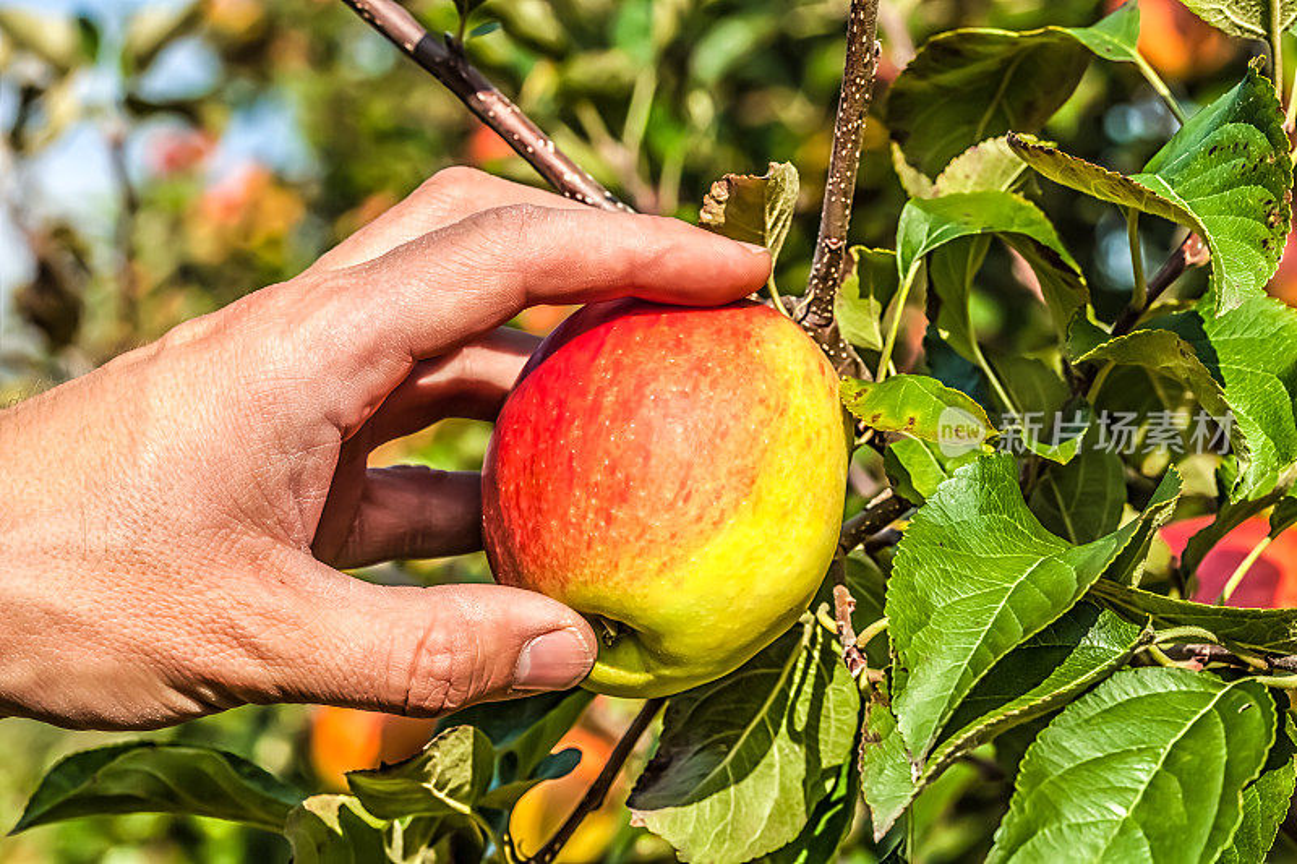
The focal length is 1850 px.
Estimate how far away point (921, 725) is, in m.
0.34
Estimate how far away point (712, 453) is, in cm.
38.5
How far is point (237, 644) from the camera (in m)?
0.40
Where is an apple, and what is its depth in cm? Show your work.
Location: (670, 485)
Edges: (637, 696), (696, 310)
Apparent span = √((696 − 637)² + (696 − 310)²) = 390 px
Real span ≈ 8.3 cm
Distance from the camera = focal length × real span / apparent span = 1850 × 8.3 / 390 = 39.4 cm
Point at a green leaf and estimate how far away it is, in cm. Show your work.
Location: (975, 590)
Edges: (900, 727), (1017, 470)
Apparent span = √((1017 − 900)² + (727 − 470)²) = 282 px
Real span ≈ 5.4 cm
Distance from the camera = focal length × real span / apparent span = 1850 × 5.4 / 282 = 35.4 cm
